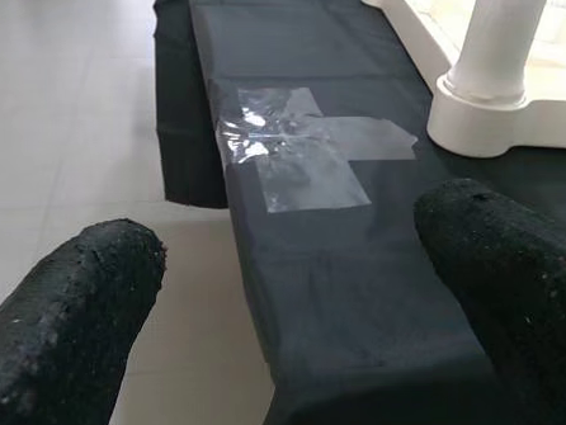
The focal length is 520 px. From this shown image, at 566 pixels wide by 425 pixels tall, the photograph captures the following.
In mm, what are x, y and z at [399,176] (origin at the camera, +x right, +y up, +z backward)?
(63, 20, -277)

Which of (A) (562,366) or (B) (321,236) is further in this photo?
(B) (321,236)

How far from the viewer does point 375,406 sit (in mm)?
184

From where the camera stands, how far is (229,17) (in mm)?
482

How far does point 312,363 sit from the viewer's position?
0.183 meters

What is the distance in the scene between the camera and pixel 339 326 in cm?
19.4

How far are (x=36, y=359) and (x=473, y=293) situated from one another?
0.065 m

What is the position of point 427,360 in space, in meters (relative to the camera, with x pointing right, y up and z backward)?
(0.051, -0.052, -0.186)

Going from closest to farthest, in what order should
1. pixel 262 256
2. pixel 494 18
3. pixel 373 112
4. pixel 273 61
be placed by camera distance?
1. pixel 262 256
2. pixel 494 18
3. pixel 373 112
4. pixel 273 61

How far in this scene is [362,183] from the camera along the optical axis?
0.270 metres

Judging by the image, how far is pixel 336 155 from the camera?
0.956 feet

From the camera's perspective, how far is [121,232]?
9.2 cm

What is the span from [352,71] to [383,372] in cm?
26.9

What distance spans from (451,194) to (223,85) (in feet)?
0.939

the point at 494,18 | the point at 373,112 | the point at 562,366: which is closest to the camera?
the point at 562,366

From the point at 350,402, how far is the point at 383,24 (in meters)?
0.411

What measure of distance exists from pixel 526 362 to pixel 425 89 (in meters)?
0.332

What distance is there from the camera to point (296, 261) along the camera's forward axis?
220mm

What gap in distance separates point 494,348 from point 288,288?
0.430 feet

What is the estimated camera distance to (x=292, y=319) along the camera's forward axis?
197 millimetres

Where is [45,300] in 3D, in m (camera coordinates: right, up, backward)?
(-0.032, -0.012, -0.069)

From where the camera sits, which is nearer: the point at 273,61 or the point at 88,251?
the point at 88,251

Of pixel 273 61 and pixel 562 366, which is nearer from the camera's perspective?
pixel 562 366
